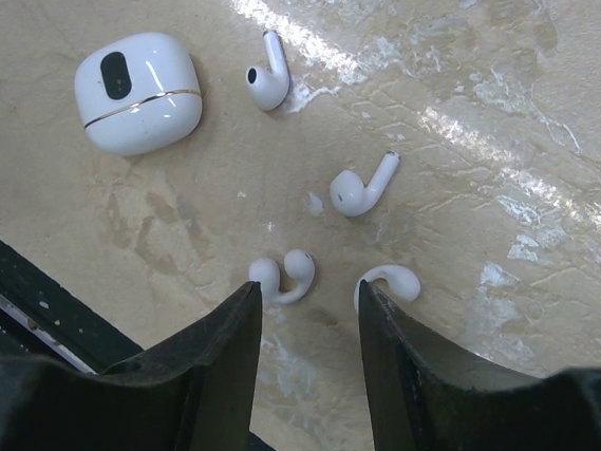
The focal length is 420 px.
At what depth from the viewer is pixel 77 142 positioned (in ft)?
0.671

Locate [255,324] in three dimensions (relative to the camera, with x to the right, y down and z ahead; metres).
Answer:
(-0.014, 0.031, 0.129)

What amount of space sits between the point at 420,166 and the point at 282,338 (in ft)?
0.312

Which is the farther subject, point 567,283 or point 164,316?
point 164,316

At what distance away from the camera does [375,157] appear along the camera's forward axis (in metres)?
0.168

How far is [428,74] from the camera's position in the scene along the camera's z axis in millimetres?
160

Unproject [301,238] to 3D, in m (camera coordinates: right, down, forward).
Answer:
(0.001, 0.006, 0.179)

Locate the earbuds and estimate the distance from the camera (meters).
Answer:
[363, 187], 0.161 meters

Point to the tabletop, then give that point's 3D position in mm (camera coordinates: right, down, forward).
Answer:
(494, 139), at (74, -32, 156)

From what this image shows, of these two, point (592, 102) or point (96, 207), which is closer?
point (592, 102)

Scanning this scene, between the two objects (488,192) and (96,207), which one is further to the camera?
(96,207)

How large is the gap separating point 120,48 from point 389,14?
0.107m

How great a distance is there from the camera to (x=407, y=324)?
0.099 m

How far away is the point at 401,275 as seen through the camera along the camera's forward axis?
0.165m

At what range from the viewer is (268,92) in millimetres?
165

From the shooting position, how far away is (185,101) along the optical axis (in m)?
0.168

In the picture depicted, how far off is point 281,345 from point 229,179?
78mm

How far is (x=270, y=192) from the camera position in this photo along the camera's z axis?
18.1 cm

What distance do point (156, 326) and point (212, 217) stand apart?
62 mm
